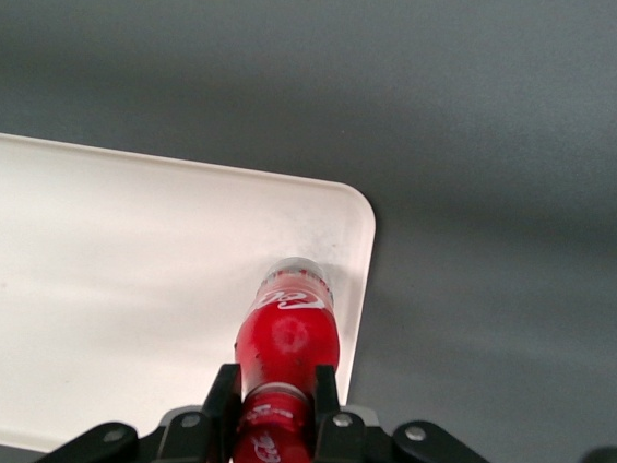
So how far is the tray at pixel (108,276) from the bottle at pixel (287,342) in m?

~0.244 m

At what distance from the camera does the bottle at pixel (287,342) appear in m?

Somewhere near 0.167 m.

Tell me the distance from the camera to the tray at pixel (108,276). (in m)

0.350 m from the camera.

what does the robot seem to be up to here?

It looks like it's picking up or placing a red bottle at the tray.

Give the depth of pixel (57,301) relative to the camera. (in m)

Somewhere near 0.352 m.

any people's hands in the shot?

No, none visible.

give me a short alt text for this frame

Black gripper fingers around a red Coke bottle over a pale tray on a grey surface.

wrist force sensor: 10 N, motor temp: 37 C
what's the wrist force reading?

The wrist force sensor reads 10 N.

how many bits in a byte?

8 bits

